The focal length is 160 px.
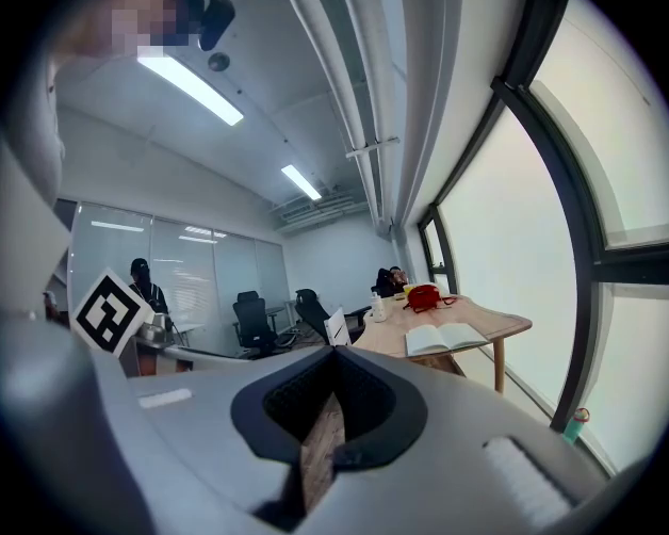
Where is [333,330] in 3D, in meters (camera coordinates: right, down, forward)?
(-0.003, 0.366, 0.887)

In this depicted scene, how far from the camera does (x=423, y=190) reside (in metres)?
1.432

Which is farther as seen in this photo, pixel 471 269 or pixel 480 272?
pixel 471 269

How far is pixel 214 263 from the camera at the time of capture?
2.450 meters

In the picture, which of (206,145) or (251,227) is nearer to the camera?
(206,145)

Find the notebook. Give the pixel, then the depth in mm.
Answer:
(446, 336), 525 mm

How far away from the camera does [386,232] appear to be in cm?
380.8

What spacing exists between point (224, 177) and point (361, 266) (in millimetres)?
3721

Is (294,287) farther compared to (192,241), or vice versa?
(294,287)

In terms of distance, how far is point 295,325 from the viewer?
4115mm

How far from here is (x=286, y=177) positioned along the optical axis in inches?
120.99

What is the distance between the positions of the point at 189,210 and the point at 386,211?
3.294 m

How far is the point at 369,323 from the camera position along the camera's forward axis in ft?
3.299

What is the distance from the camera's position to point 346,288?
162.65 inches

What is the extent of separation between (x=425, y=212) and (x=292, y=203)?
127.07 inches

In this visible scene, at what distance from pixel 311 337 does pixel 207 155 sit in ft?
12.612

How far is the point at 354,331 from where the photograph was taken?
116.4 cm

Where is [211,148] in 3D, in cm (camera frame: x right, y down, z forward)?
(-199.6, -192.3, 184.5)
